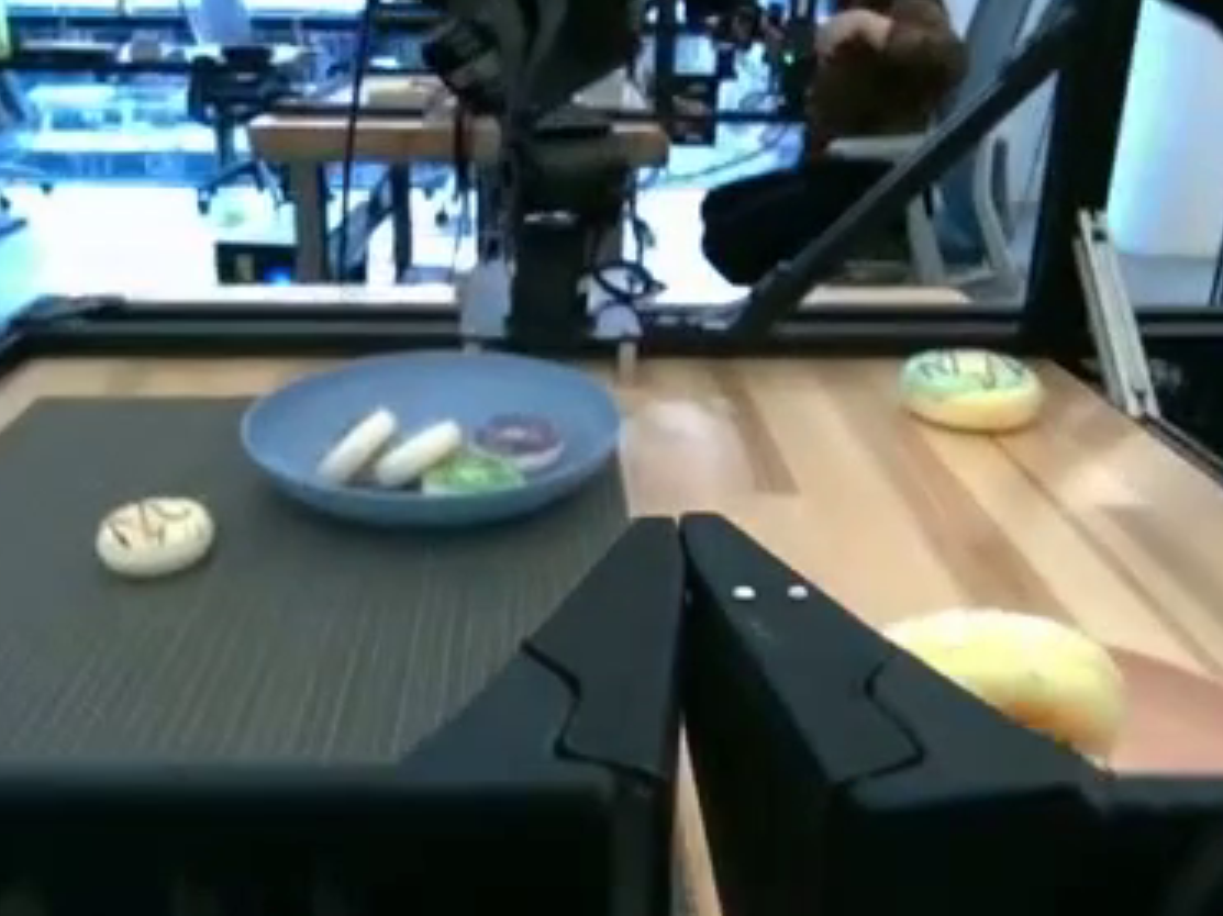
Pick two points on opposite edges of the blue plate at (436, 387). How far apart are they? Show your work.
Actual size ~ 19.6 cm
Edges: (242, 439), (614, 439)
Size in pixels = 614 - 242 = 372 px
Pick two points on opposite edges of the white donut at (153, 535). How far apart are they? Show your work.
Actual size ~ 4.9 cm
Edges: (97, 538), (212, 538)
Size in pixels = 212 - 97 = 115 px
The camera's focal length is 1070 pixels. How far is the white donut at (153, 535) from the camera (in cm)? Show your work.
Depth = focal length * actual size / size in pixels = 1070 * 4.9 / 115 = 45.6 cm
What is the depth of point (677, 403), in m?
0.688
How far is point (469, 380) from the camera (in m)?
0.668
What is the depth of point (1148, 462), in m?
0.615
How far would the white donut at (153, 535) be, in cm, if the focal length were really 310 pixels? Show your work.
Depth = focal length * actual size / size in pixels = 310 * 4.9 / 115 = 13.2 cm
